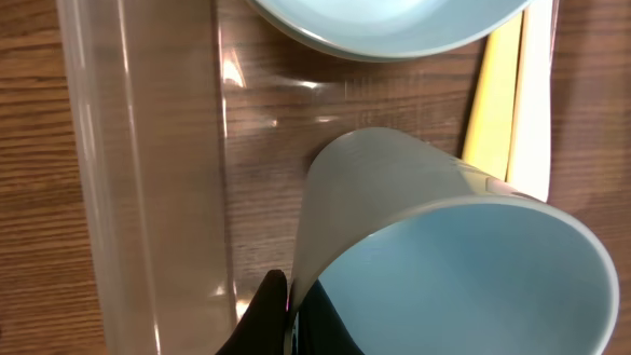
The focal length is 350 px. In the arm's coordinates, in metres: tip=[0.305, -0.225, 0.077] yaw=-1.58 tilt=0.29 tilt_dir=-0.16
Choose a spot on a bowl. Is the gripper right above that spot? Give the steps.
Bowl: at (383, 13)
Going straight down, the gripper lands at: (285, 200)
Gap right in the picture ≈ 0.040 m
Gap up in the picture ≈ 0.086 m
Picture right, in the arm's axes = (cos(yaw), sin(yaw)) = (cos(-1.58), sin(-1.58)) = (-0.009, -1.000)
Picture up, in the arm's axes = (-sin(yaw), cos(yaw)) = (1.000, -0.009)
Move = gap right · picture right + gap up · picture up = 0.040 · (-0.009, -1.000) + 0.086 · (1.000, -0.009) = (0.086, -0.041) m
Goal = tip + move = (0.305, -0.225) + (0.086, -0.041) = (0.391, -0.266) m
Distance to move = √(0.086² + (-0.041)²) = 0.095 m
Lined up (within 0.02 m)? 0.095 ≥ 0.02, so no
